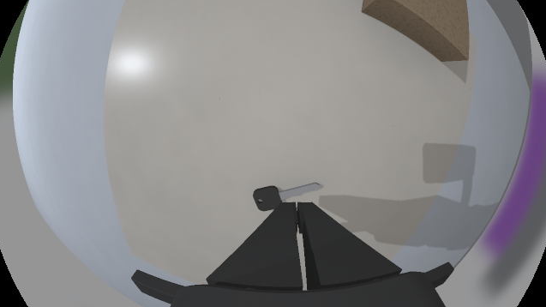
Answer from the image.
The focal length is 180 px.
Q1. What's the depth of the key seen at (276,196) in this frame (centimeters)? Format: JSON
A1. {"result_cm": 13.0}

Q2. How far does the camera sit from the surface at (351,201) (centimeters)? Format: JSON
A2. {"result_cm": 13.3}

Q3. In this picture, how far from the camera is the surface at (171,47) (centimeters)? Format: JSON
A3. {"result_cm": 9.9}

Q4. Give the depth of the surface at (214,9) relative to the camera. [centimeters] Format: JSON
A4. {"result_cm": 9.0}

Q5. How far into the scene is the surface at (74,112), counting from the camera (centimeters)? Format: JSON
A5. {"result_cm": 11.5}

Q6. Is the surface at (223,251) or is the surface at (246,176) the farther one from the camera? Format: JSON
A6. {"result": "surface at (223,251)"}

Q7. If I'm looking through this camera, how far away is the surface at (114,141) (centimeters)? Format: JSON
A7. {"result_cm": 12.4}

